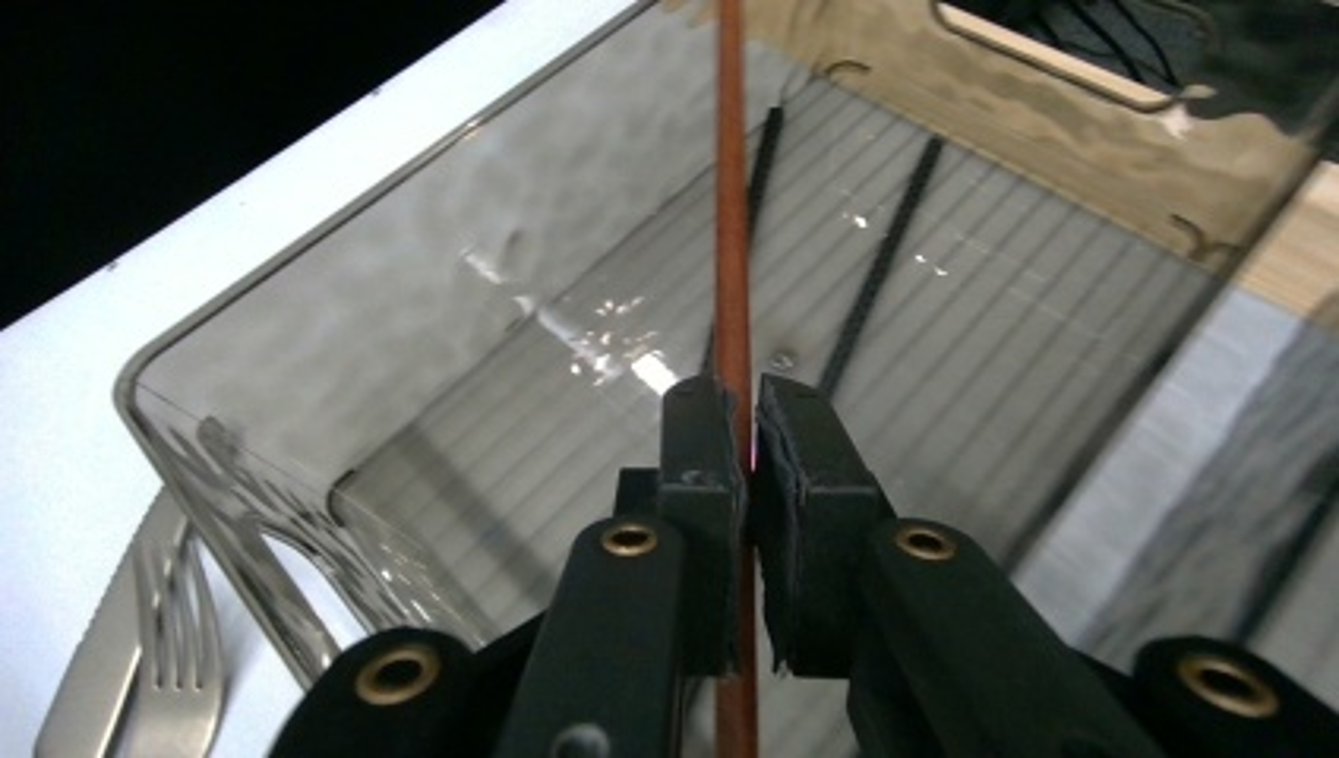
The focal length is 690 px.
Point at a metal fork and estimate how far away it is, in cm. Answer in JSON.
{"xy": [178, 686], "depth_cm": 18.0}
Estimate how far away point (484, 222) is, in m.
0.19
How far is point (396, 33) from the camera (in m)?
0.33
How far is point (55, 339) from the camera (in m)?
0.25
